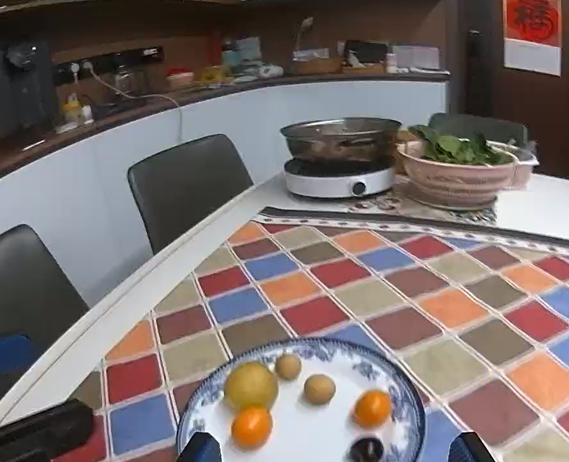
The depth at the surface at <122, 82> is 154.3 cm.
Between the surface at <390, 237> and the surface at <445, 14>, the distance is 175.2 cm.
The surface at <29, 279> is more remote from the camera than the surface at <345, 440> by 48.3 cm.
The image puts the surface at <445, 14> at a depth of 176.0 cm.
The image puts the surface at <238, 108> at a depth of 179.1 cm.
